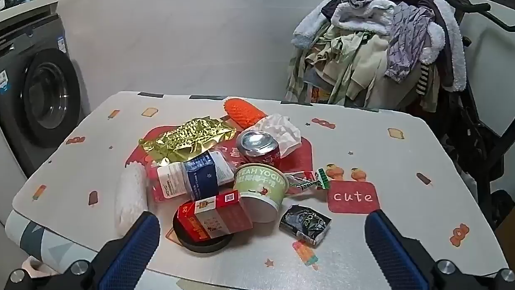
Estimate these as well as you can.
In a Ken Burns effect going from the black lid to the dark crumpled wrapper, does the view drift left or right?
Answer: right
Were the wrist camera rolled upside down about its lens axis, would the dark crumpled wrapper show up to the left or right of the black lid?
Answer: left
